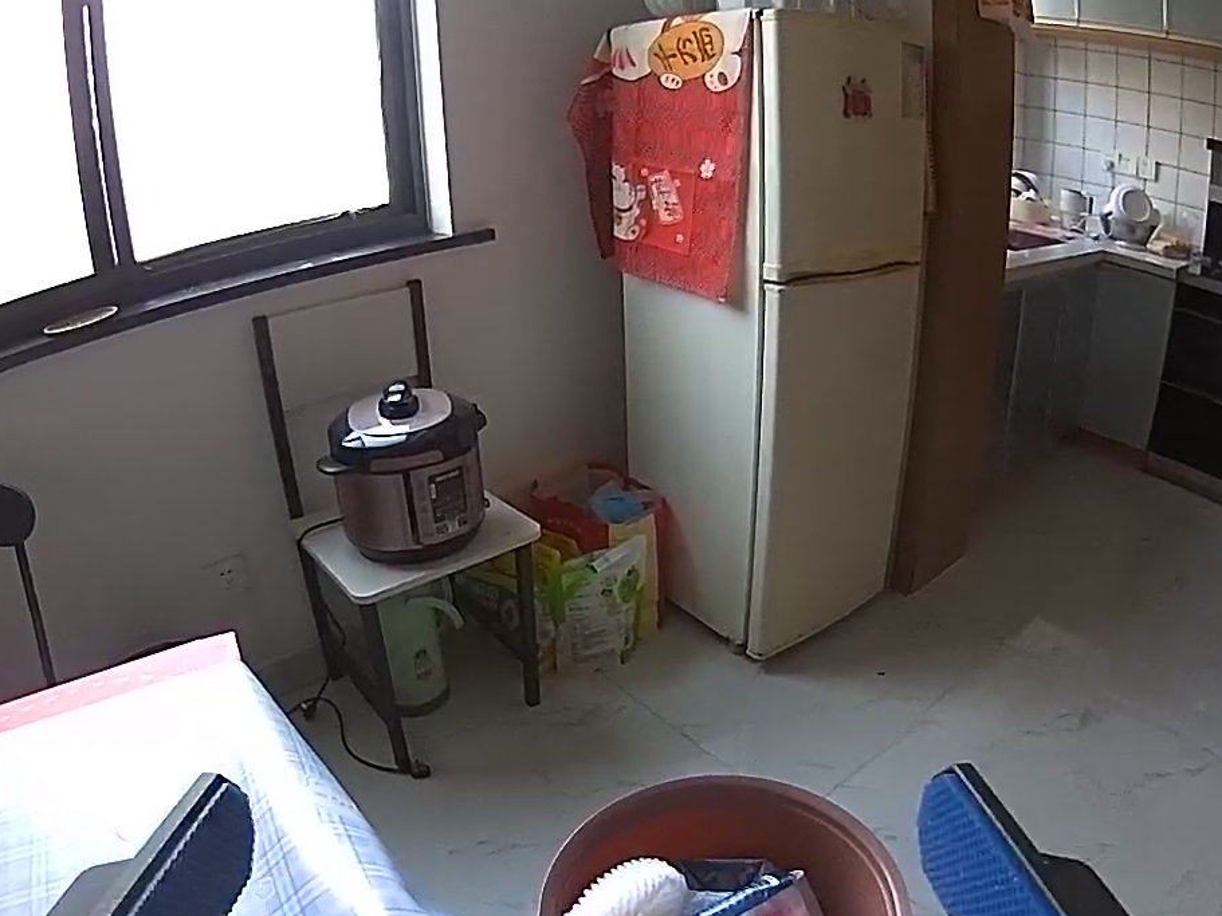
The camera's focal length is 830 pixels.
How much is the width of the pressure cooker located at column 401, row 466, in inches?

11.0 in

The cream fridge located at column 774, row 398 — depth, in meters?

1.512 m

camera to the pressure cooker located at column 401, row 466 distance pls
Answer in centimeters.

135.2 cm

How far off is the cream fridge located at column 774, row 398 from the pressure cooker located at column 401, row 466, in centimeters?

69.7 cm

